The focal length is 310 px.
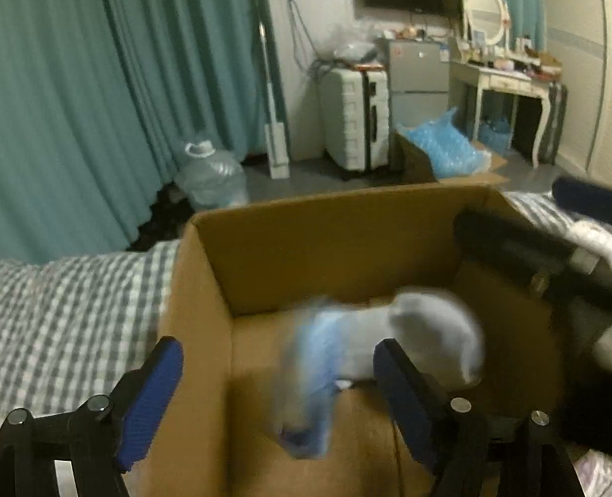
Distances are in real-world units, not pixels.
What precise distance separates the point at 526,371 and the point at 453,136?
4.515ft

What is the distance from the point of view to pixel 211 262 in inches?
7.70

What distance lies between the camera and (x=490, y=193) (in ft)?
0.59

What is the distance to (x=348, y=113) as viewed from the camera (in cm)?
140.8

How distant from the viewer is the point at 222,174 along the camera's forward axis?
47.67 inches

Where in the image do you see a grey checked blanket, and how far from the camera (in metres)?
(31,326), 0.235 metres

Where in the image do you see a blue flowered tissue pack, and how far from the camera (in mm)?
(308,395), 163 mm

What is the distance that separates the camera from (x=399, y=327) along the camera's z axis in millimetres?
181

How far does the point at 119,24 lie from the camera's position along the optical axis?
3.512ft

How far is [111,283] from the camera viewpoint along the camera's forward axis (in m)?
0.29

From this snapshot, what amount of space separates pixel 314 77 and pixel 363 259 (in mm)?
1710

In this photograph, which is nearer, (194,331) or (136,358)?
(194,331)

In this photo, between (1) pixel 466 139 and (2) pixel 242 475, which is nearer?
(2) pixel 242 475

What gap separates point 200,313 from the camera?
6.32 inches

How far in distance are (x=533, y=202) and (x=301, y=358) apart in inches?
13.89

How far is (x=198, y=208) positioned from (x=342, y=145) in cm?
81.3

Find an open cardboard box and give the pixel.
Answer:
[204, 306]

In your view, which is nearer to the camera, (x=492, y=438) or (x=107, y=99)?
(x=492, y=438)

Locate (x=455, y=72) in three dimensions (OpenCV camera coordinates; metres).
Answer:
(0.953, -1.092, 1.506)

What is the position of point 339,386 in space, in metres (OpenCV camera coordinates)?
(0.023, 0.087, 0.179)
